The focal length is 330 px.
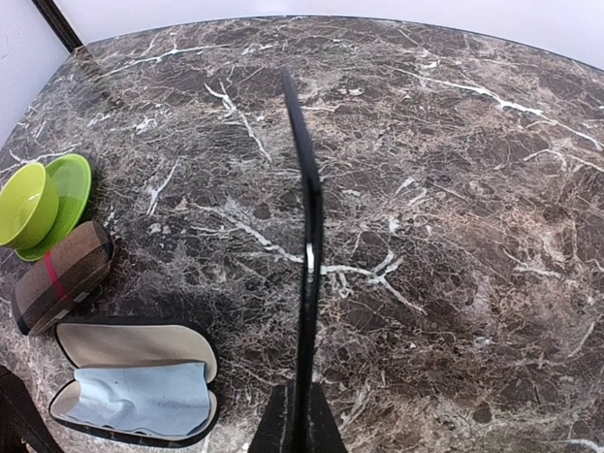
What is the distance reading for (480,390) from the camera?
0.203 m

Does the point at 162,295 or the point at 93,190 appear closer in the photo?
the point at 162,295

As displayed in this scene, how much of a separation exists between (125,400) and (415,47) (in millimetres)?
498

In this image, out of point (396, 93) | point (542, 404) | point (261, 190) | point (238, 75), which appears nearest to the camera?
point (542, 404)

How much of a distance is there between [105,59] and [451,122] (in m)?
0.595

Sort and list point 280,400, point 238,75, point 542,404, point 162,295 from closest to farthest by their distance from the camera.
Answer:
1. point 280,400
2. point 542,404
3. point 162,295
4. point 238,75

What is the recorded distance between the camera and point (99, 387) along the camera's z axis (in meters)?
0.227

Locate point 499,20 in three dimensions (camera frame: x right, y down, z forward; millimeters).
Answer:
(292, -302, 365)

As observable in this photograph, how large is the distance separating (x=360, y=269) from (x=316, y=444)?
0.203m

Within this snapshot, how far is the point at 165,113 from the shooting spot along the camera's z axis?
38.1 cm

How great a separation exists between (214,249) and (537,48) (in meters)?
0.507

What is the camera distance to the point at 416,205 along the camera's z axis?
276 millimetres

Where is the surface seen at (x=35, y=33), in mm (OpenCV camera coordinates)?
(-599, -438, 491)

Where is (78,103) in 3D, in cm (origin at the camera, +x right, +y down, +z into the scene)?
(-37.6, -20.9, 44.6)

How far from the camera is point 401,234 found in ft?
0.875

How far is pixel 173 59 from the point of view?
1.437ft

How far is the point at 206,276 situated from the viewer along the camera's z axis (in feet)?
0.905

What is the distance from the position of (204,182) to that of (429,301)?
0.235 metres

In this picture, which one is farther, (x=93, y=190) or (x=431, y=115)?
(x=93, y=190)

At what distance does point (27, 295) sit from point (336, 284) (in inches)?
12.13

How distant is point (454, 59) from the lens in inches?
13.84

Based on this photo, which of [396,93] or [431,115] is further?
[396,93]

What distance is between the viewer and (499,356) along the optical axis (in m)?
0.211
